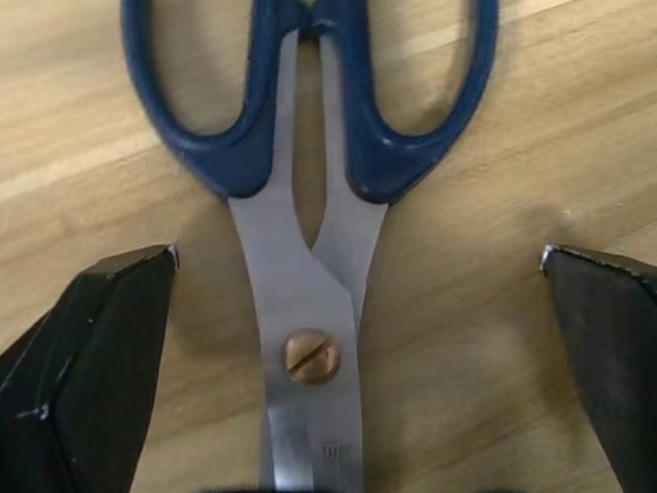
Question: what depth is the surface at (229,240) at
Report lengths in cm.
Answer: Around 11.0 cm.

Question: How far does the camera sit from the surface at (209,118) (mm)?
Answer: It's 113 mm away.

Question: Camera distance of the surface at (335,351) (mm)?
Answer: Close to 98 mm.

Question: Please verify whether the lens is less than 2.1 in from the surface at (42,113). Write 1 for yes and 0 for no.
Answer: 0

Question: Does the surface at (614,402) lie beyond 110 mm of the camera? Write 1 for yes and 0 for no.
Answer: 0

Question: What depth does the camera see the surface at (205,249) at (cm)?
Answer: Estimated at 11.0 cm.

